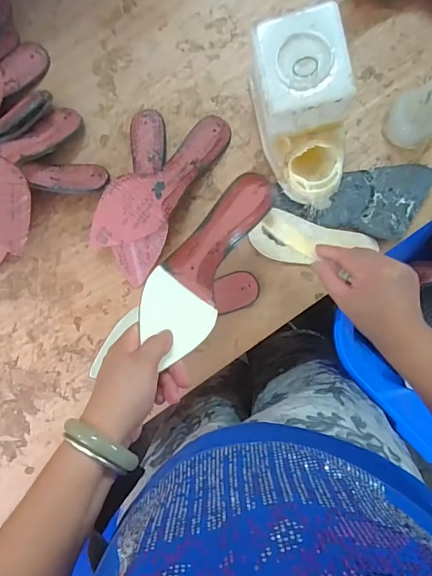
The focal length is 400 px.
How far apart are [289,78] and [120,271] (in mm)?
350

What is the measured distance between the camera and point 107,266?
2.040 feet

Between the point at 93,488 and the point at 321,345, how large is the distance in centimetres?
63.6

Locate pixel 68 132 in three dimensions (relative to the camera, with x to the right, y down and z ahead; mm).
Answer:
(-218, -230, 595)

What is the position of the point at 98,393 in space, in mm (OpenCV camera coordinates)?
(-101, 90, 343)

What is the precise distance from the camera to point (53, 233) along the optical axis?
0.629 metres

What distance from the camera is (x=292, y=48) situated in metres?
0.467

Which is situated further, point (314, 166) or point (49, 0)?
point (49, 0)

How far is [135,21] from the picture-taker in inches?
24.09

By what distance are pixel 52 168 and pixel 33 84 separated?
13.8cm

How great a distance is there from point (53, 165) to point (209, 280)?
1.082 feet

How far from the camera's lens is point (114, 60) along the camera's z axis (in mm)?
617

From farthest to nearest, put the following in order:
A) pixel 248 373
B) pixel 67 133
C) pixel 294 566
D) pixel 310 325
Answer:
pixel 310 325 → pixel 248 373 → pixel 67 133 → pixel 294 566

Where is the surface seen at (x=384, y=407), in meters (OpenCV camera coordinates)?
(0.278, 0.197, 0.666)

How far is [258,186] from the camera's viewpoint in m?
0.478

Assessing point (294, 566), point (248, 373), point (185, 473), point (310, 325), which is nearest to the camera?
point (294, 566)

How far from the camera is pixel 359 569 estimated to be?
18.8cm

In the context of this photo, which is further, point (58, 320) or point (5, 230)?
point (58, 320)

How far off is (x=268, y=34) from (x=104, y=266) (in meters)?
0.380

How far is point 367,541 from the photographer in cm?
21.0

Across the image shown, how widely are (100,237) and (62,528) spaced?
38.5cm

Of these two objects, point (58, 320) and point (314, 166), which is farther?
point (58, 320)

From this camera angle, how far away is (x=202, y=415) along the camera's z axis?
2.209 ft
